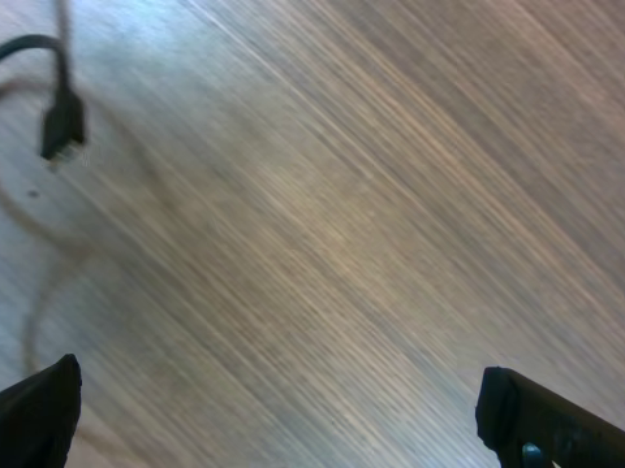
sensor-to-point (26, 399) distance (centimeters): 7.2
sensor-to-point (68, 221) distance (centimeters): 20.3
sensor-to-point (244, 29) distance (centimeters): 20.7
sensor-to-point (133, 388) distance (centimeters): 20.7
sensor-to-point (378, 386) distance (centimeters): 21.5
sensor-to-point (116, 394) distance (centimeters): 20.6
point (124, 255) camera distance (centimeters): 20.5
